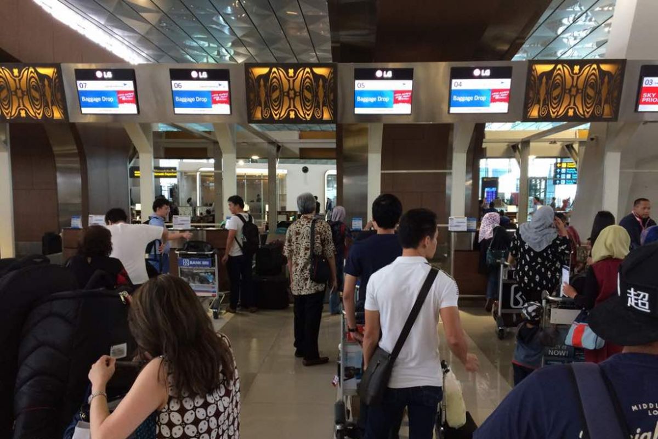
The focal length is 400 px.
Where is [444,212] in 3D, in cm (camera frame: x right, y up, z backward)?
(237, 14, -832)

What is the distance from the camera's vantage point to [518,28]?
7008 millimetres

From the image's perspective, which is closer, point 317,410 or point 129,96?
point 317,410

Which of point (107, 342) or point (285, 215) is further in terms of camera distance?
point (285, 215)

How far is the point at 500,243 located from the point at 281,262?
3.28 metres

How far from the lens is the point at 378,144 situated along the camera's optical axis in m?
6.81

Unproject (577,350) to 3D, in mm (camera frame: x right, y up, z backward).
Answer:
(1905, -1006, -3102)

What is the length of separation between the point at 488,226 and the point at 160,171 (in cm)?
1521

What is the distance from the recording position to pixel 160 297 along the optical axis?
1.31 metres

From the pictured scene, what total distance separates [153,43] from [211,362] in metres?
12.1

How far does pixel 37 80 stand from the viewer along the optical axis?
20.3 feet

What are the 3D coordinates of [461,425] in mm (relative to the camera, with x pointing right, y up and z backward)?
(784, -1219, -2396)

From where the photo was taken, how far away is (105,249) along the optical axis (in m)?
2.90

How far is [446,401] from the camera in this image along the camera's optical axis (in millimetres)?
2355

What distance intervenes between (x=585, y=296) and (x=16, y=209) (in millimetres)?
11245

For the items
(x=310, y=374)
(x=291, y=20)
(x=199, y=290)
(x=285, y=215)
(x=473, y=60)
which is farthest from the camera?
(x=285, y=215)

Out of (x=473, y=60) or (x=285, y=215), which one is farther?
(x=285, y=215)

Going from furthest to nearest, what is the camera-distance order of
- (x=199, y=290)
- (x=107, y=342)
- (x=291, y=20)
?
(x=291, y=20)
(x=199, y=290)
(x=107, y=342)

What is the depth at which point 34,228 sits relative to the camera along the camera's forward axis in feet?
31.2

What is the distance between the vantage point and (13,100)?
247 inches

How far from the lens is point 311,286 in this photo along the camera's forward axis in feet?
13.4

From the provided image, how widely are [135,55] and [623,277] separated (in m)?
14.3

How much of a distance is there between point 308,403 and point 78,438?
2.50 metres
